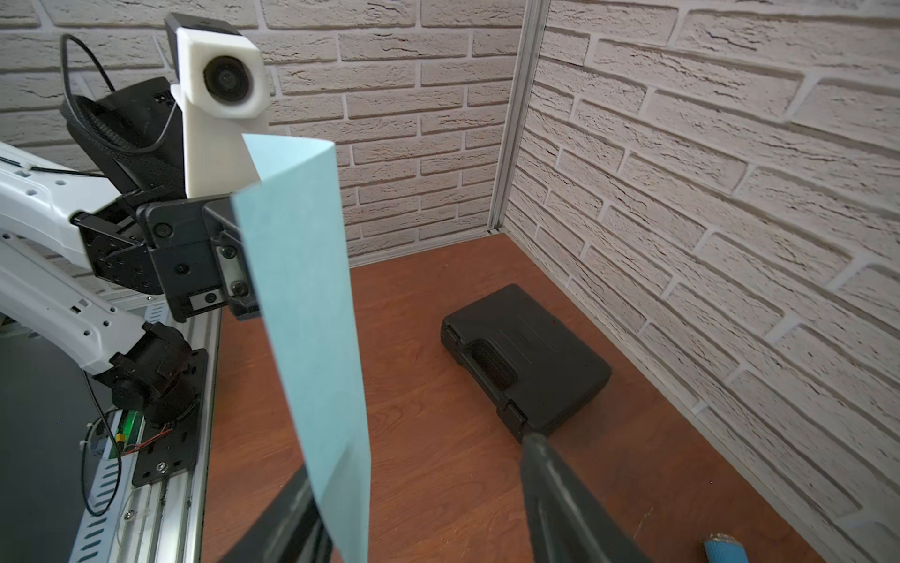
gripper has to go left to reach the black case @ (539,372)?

No

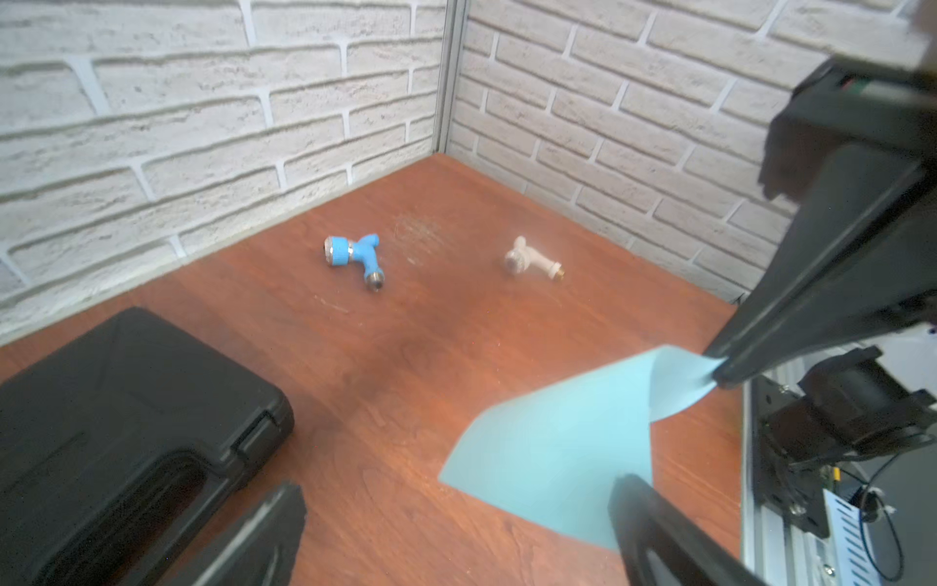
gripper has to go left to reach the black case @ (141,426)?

Yes

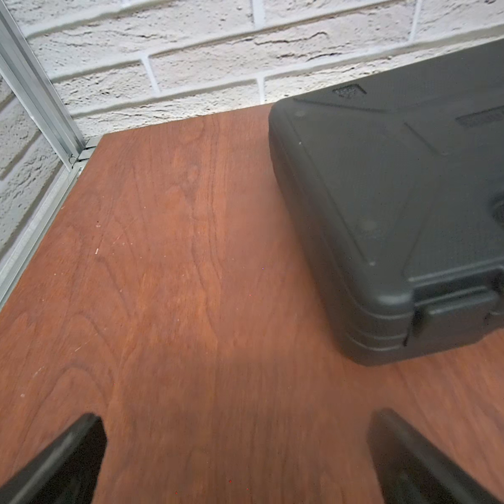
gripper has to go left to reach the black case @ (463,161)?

No

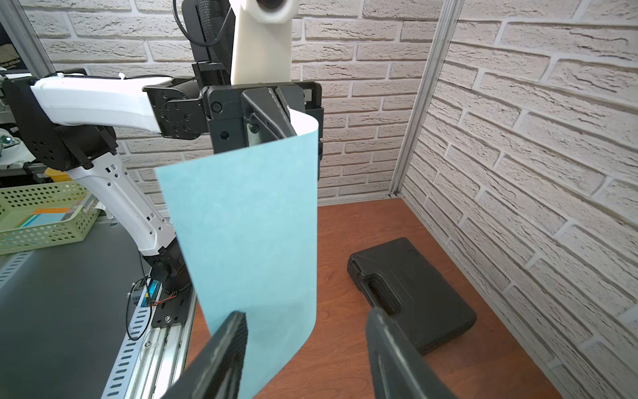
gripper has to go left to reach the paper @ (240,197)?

Yes

